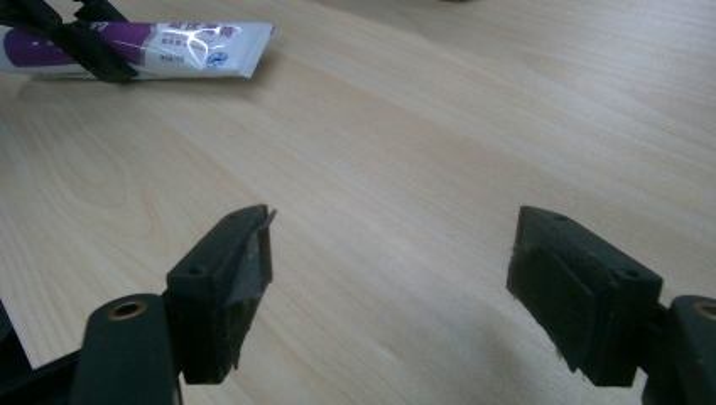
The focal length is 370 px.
> Now find how far the tube at 181,51 is from the point at 37,253. Answer in mm.
133 mm
> Please compute the straight-line distance between the point at 220,16 and the point at 181,144. Answer in mm.
128 mm
> Checking: how far is the point at 220,16 from my camera right now? Answer in mm.
273 mm
> Report the depth value at the tube at 181,51. Answer in mm.
217 mm
> Range to the point at 37,253? Answer in mm.
178 mm
> What is the direct line distance between the point at 576,58 and the point at 625,147? Answer in mm.
60 mm
> What distance is the point at 488,164 from the camera at? Answer in mm.
162 mm
